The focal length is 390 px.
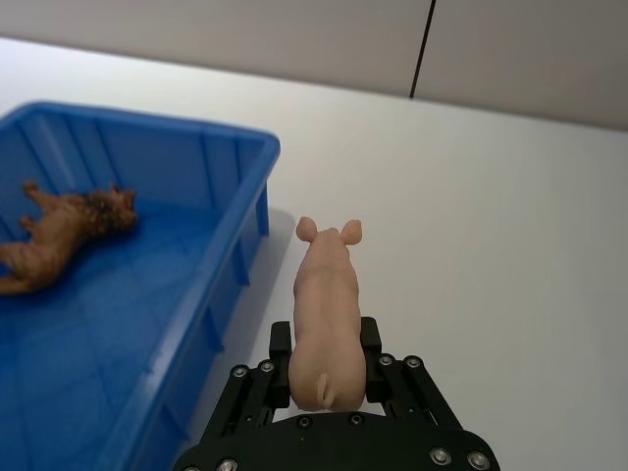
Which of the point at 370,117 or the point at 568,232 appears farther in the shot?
the point at 370,117

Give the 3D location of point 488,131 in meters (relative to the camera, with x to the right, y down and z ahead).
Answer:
(0.183, -0.109, 0.401)

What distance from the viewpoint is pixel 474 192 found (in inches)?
12.95

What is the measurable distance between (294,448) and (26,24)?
63.4 centimetres

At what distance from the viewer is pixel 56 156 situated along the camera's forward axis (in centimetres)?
27.5

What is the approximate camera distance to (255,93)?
1.426 feet

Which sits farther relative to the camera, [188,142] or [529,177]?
[529,177]

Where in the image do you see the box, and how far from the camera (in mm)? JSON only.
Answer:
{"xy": [245, 210], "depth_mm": 197}

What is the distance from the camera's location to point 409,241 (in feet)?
0.931

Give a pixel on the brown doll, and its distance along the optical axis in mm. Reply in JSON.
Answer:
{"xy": [65, 231], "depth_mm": 237}

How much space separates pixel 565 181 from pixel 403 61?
20.9 centimetres

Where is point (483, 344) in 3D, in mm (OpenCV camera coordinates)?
(101, 64, 226)

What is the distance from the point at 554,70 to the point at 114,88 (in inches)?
18.70

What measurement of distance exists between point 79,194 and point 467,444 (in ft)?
0.843

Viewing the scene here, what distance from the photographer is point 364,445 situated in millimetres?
101

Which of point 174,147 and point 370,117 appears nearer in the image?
point 174,147

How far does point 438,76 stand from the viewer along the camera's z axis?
429 millimetres

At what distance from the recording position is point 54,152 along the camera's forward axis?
274 mm

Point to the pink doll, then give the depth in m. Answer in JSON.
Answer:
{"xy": [326, 312], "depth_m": 0.150}

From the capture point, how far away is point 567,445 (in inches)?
7.47
